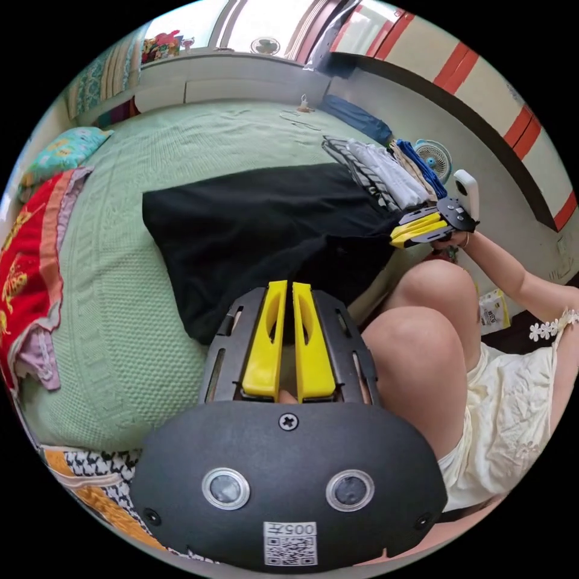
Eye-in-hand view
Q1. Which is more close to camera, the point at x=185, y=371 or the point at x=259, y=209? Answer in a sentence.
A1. The closer one is the point at x=185, y=371.

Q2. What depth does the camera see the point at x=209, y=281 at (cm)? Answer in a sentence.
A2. That's 22.1 centimeters.

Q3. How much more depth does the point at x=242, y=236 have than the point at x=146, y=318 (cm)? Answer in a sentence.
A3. The point at x=242, y=236 sits 7.5 centimeters further back.

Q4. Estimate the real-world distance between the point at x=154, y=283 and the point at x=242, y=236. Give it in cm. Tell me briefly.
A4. roughly 15.5 centimeters

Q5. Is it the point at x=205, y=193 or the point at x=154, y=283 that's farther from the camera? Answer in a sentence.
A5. The point at x=205, y=193 is more distant.

